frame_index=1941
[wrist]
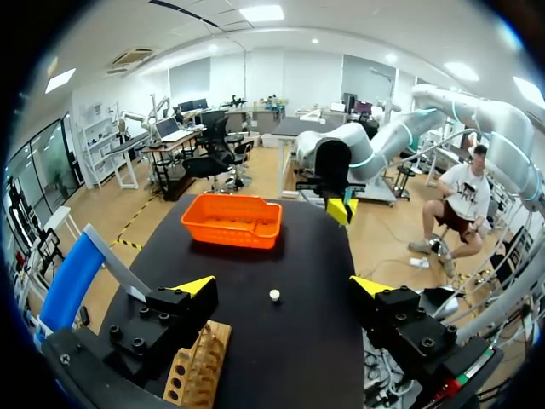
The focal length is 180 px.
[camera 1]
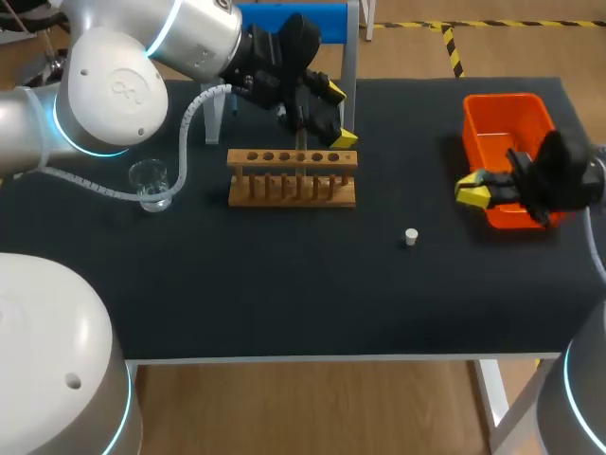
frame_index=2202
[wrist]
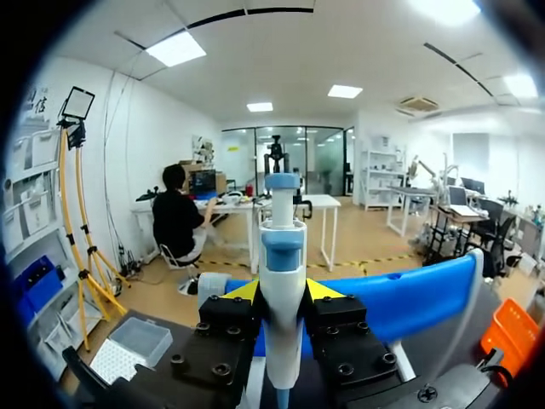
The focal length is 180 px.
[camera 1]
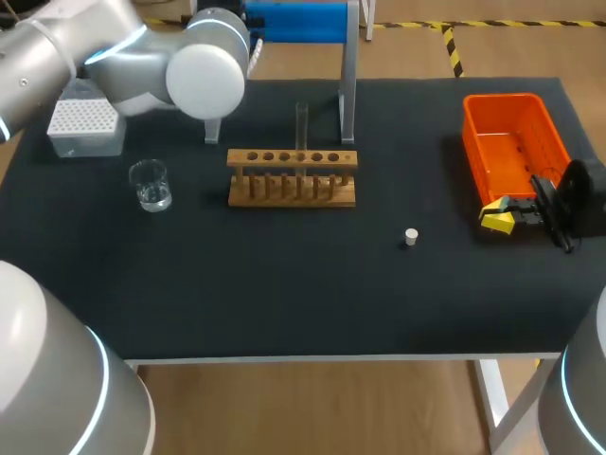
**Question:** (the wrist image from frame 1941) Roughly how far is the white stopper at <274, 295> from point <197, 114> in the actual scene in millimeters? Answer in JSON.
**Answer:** {"answer_mm": 5142}

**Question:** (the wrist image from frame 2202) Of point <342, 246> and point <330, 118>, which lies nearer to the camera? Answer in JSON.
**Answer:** {"answer": "point <342, 246>"}

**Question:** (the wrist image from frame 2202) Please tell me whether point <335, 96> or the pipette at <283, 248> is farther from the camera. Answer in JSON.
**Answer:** {"answer": "point <335, 96>"}

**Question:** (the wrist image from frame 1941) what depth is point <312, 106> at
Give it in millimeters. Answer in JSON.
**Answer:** {"answer_mm": 4194}

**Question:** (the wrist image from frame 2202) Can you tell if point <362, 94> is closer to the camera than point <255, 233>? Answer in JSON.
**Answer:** {"answer": false}

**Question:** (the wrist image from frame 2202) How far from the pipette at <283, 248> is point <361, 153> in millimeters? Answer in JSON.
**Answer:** {"answer_mm": 4738}

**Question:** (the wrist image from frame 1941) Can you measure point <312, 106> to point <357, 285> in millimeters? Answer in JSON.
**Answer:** {"answer_mm": 5075}

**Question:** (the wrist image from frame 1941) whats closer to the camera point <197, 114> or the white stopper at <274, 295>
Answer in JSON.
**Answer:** {"answer": "white stopper at <274, 295>"}

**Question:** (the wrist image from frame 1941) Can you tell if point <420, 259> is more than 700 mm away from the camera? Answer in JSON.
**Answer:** {"answer": true}

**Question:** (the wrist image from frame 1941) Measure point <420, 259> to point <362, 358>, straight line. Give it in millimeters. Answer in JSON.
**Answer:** {"answer_mm": 1625}

